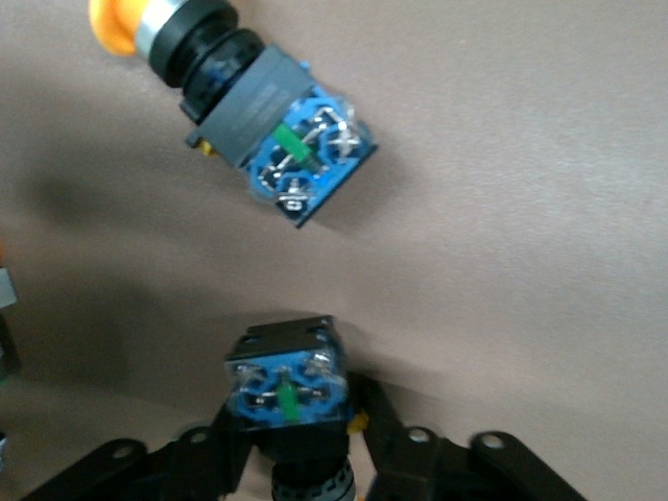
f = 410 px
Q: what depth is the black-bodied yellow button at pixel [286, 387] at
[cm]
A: 12.0 centimetres
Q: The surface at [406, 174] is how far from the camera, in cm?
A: 13.7 centimetres
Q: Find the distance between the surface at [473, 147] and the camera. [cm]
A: 13.4 centimetres
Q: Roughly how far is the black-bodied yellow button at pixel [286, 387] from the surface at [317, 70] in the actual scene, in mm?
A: 101 millimetres
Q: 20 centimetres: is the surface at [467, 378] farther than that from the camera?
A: No
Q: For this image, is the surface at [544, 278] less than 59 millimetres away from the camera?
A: No
